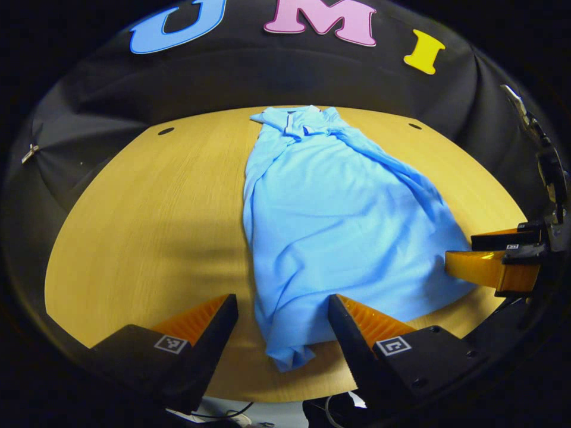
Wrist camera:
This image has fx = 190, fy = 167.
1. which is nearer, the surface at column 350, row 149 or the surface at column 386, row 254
The surface at column 386, row 254
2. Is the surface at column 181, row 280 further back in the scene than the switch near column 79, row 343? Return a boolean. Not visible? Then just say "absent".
absent
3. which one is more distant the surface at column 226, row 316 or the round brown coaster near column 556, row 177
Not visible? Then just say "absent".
absent
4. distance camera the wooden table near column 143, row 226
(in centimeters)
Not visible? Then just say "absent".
About 19.6 cm
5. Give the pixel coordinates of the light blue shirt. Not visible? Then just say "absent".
column 333, row 226
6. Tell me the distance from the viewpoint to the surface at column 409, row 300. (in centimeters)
About 13.2 cm
